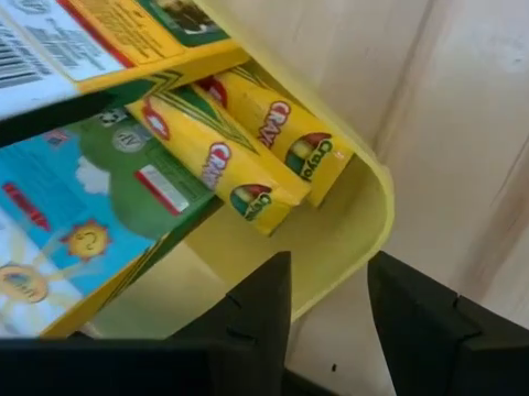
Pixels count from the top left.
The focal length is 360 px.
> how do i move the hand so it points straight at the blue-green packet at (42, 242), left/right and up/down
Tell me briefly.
Go 97 mm left and 1 mm up.
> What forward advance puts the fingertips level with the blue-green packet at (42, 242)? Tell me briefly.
Around 12 mm forward.
